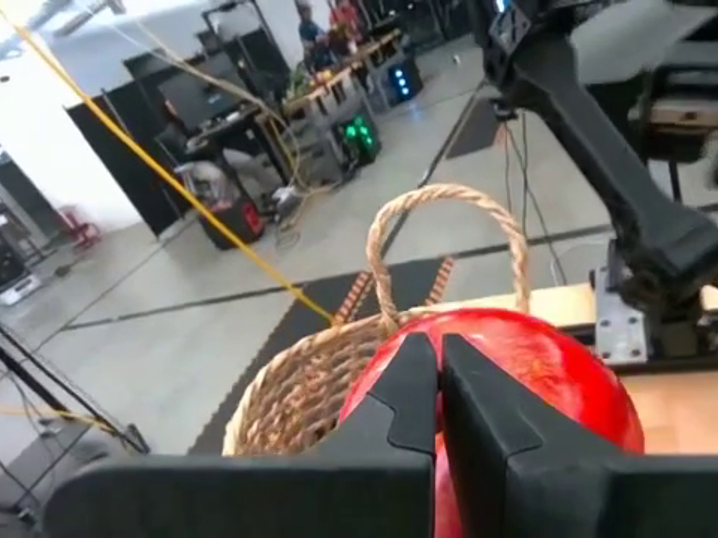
camera depth of the red apple at column 552, row 372: 0.10 metres
camera depth of point column 45, row 203: 5.33 metres
camera depth of point column 504, row 138: 3.54 metres
camera depth of point column 141, row 301: 4.22 metres
camera depth of point column 29, row 109: 4.88 metres
camera depth of point column 410, row 76: 5.45 metres
point column 115, row 224 camera distance: 5.48 metres
